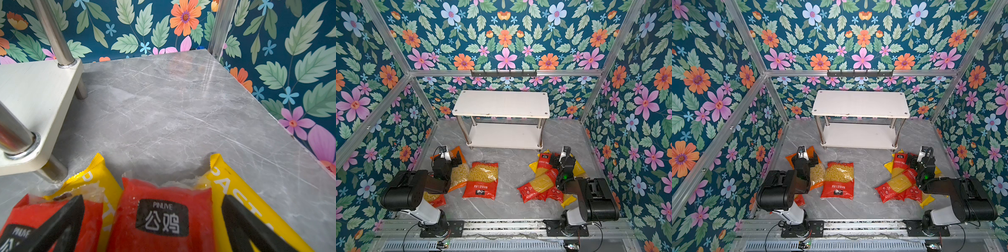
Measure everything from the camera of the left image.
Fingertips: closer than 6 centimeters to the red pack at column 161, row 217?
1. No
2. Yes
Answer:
2
